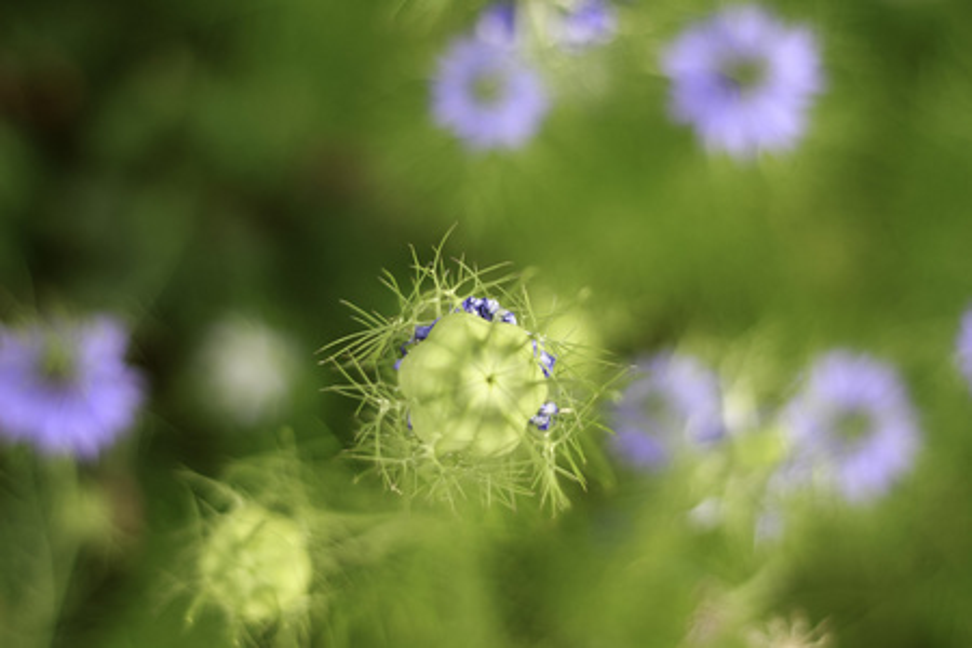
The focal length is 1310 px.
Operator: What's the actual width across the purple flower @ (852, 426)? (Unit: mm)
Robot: Close to 36 mm.
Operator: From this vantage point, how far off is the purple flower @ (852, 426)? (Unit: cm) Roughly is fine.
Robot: I'd estimate 32 cm.
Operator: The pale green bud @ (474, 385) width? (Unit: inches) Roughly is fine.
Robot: My estimate is 1 in.
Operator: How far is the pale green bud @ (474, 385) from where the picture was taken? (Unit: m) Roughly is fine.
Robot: Roughly 0.21 m.
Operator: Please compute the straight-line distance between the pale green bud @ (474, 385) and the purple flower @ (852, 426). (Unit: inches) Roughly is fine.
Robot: Around 6 in, point to point.
